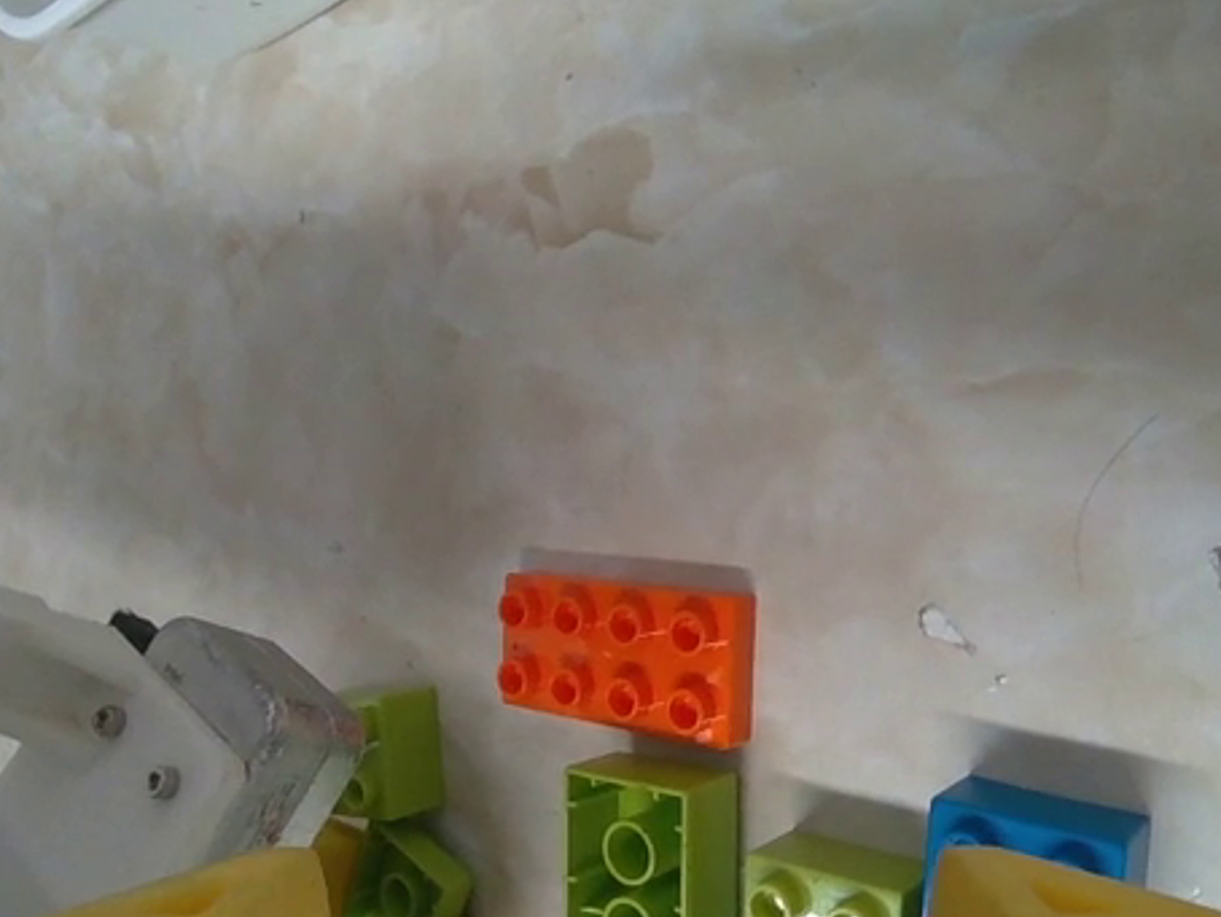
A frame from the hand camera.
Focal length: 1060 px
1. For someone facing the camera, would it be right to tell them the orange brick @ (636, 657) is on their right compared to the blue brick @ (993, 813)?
Yes.
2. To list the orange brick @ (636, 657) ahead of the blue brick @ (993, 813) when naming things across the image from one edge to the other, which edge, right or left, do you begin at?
Left.
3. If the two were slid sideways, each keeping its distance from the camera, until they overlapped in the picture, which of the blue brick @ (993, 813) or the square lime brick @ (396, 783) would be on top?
The blue brick.
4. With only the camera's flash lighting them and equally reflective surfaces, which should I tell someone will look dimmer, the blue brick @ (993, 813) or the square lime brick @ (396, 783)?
The square lime brick.
